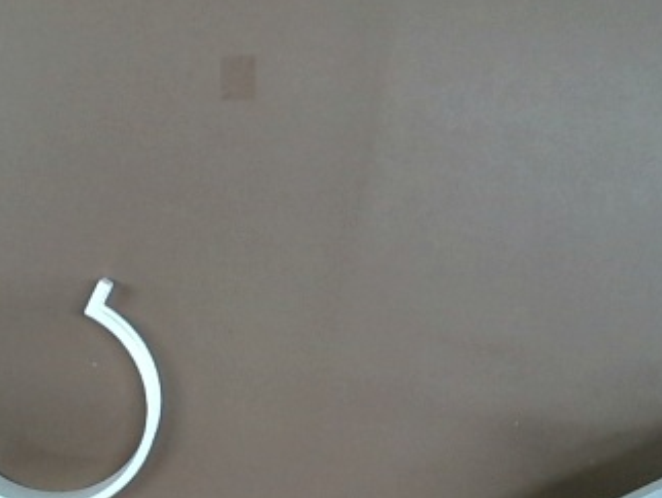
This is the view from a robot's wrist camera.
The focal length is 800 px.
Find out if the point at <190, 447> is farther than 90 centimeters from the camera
Nope.
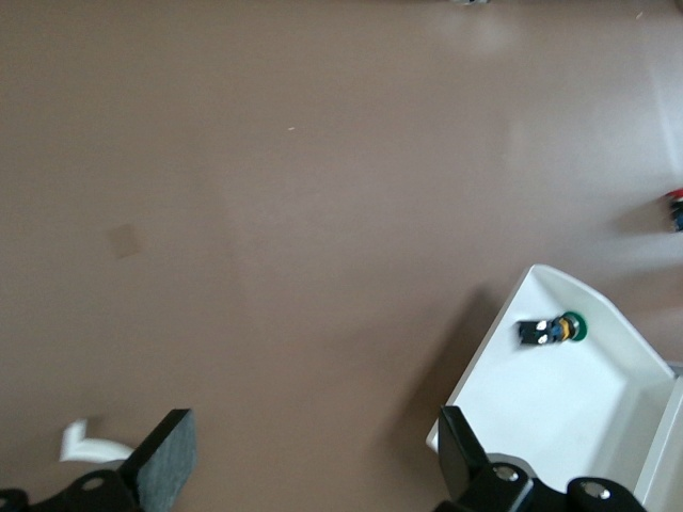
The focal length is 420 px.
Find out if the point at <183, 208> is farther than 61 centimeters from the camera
Nope.
